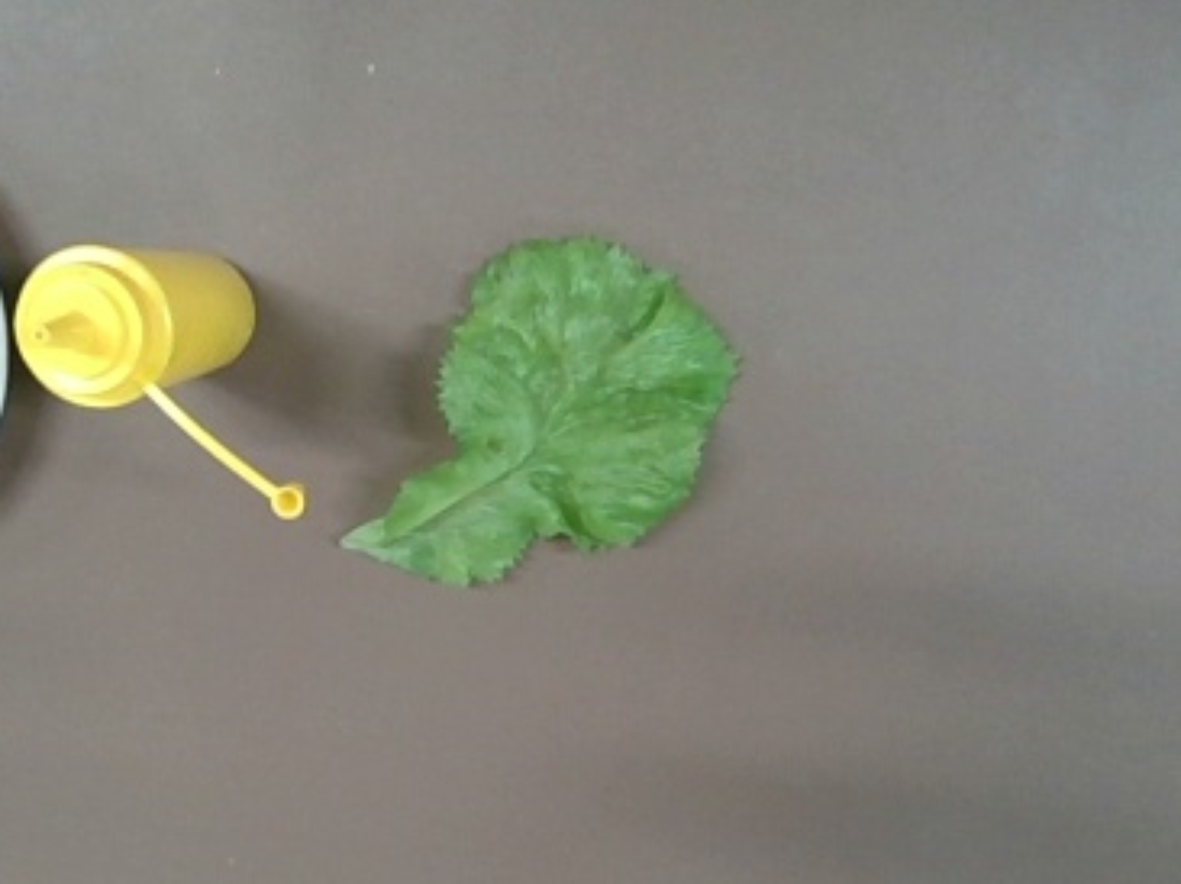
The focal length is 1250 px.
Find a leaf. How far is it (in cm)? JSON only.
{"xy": [585, 375], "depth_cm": 49.6}
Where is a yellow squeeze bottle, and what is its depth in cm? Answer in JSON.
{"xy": [111, 324], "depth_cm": 36.1}
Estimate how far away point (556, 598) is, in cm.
53.4
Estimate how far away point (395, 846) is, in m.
0.57
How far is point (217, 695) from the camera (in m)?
0.55
